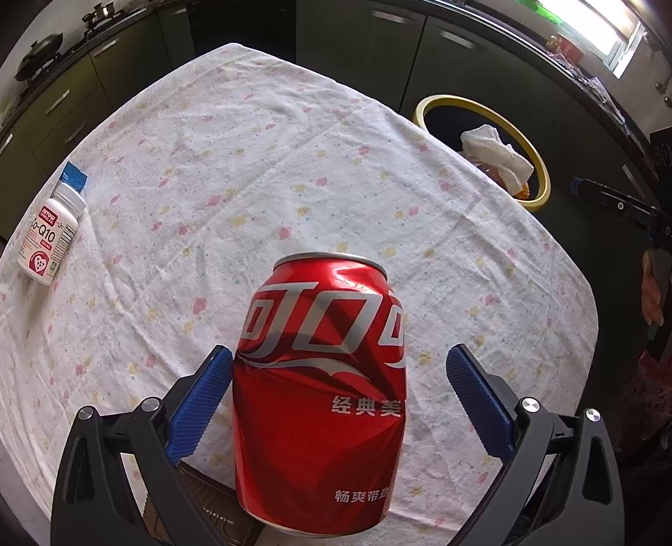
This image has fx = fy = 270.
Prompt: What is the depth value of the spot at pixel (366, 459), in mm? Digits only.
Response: 73

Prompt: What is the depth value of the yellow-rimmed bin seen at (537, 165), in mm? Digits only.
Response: 310

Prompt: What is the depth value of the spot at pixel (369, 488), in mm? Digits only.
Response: 69

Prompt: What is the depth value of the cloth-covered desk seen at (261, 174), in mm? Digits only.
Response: 181

